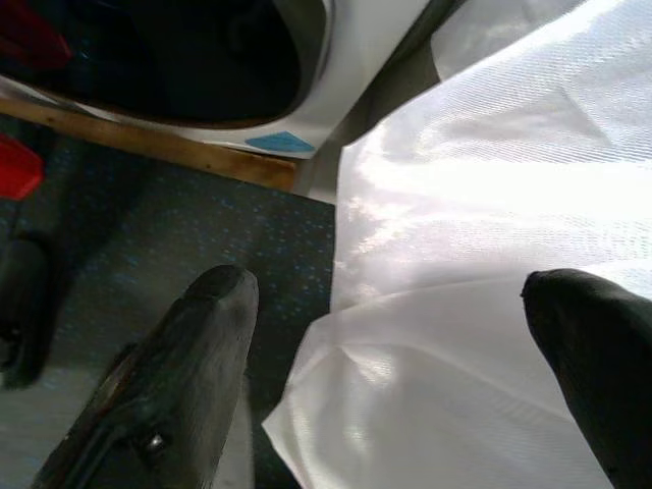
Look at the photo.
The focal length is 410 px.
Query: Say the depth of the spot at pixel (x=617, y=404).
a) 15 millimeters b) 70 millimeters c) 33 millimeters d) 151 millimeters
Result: b)
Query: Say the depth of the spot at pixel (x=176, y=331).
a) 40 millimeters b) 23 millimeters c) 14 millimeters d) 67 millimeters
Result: d)
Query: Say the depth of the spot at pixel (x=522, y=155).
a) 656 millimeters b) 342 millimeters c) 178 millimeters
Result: c)
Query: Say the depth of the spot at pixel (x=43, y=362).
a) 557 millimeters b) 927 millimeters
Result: a)
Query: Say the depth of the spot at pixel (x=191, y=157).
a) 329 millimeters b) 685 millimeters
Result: b)
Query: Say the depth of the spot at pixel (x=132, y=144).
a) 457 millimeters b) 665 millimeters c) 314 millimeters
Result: b)
